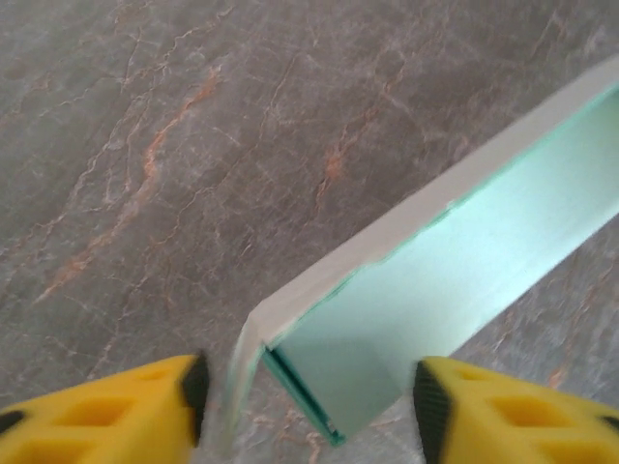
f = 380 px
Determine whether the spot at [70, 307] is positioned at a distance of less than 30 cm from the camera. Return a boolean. True
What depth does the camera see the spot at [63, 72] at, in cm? 25.4 cm
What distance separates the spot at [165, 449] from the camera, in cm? 7.2 cm
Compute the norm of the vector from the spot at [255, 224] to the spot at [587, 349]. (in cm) 19.4 cm
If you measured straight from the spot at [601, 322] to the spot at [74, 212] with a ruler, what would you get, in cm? 30.7 cm
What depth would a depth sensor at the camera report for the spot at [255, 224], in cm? 22.3 cm
